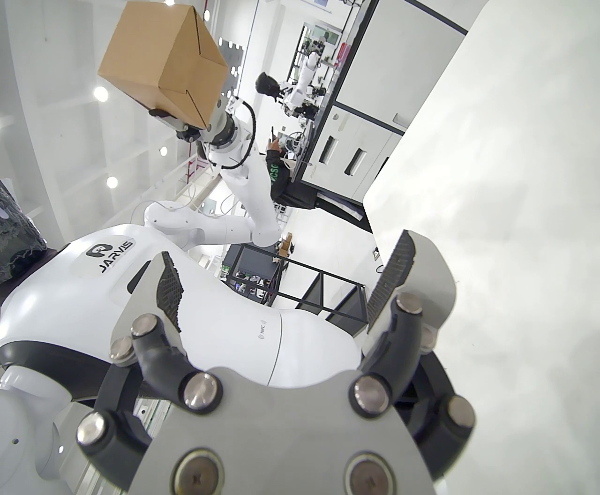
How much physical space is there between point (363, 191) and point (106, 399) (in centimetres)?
111.2

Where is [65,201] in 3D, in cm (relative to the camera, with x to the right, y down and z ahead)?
(-394.9, -61.0, 380.5)

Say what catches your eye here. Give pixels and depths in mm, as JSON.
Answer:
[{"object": "carton", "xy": [160, 65], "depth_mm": 188}]

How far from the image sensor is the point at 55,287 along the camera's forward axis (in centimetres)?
30.2

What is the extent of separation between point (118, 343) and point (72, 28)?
17.210 feet

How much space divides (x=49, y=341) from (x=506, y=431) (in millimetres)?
547

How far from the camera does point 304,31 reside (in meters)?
5.264

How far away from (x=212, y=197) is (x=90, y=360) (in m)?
6.487

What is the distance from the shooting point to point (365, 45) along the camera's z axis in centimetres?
70.8

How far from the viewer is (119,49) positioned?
196 millimetres

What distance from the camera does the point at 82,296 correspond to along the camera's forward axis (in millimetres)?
298

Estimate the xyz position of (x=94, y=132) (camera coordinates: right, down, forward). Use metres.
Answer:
(-3.506, -1.874, 3.908)

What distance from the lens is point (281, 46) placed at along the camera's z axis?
5.548 metres

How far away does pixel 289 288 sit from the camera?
14.024 feet

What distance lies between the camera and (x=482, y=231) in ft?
1.046

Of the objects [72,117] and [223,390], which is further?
[72,117]

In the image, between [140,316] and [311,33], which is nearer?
[140,316]

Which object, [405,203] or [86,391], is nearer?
[86,391]
